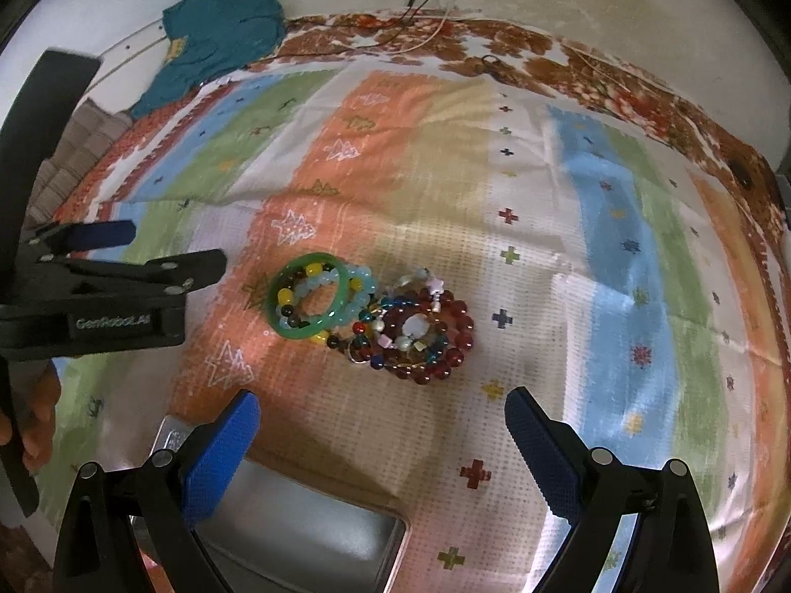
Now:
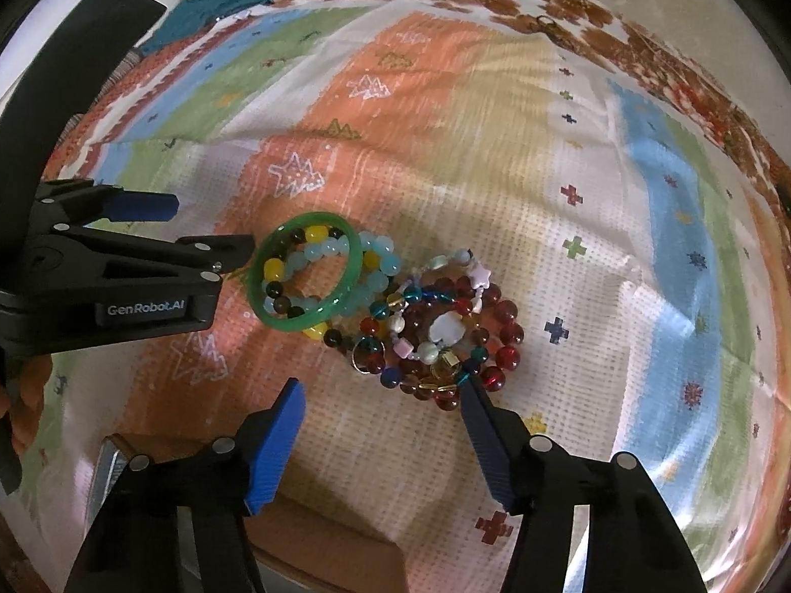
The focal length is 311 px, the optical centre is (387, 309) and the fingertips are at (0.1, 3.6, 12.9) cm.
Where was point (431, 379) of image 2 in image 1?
[406, 361]
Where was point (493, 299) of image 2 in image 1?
[448, 300]
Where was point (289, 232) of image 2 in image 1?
[293, 270]
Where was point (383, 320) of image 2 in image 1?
[368, 323]
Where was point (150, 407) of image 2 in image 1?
[189, 410]
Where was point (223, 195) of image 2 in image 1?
[236, 246]
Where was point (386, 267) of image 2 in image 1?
[367, 287]
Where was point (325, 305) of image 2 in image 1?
[324, 318]
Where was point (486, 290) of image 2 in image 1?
[441, 295]
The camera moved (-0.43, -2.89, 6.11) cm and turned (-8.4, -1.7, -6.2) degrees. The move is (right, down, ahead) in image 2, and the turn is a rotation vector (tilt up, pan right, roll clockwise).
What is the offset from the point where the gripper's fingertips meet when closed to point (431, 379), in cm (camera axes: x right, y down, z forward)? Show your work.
Same point in image 1: (406, 361)
Lens distortion: small
Without the rotation = (406, 361) rotated by (8.4, 1.7, 6.2) degrees = (412, 317)
Parallax in y = 317 - 379 = -62 px
Pixels from centre = 317 - 309 = 8 px
Depth = (focal length × move down - pixels from centre × move ahead) / parallax = (311 × (-2.89) - 8 × 6.11) / (-62) = (-898.79 - 48.88) / (-62) = -947.67 / (-62) = 15.3 cm
Right of the camera = (x - centre x) × depth / focal length = (431 - 387) × 15.3 / 311 = 2.2 cm
Down from the camera = (y - centre y) × depth / focal length = (379 - 309) × 15.3 / 311 = 3.4 cm
From the fingertips = (right, down, depth) - fingertips = (2.2, 3.4, 15.3) - (0.1, 3.6, 12.9) = (2.1, -0.2, 2.4) cm
Between the fingers? no
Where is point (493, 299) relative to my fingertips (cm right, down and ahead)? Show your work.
Same point in image 1: (448, 300)
Lens distortion: small
Without the rotation = (448, 300) rotated by (8.4, 1.7, 6.2) degrees = (462, 261)
Parallax in y = 261 - 299 = -38 px
Pixels from centre = 261 - 309 = -48 px
Depth = (focal length × move down - pixels from centre × move ahead) / parallax = (311 × (-2.89) - (-48) × 6.11) / (-38) = (-898.79 - (-293.28)) / (-38) = -605.51 / (-38) = 15.9 cm
Right of the camera ≈ 5.6 cm
Down from the camera ≈ -0.6 cm
From the fingertips = (right, down, depth) - fingertips = (5.6, -0.6, 15.9) - (0.1, 3.6, 12.9) = (5.5, -4.2, 3.0) cm
Between the fingers? no
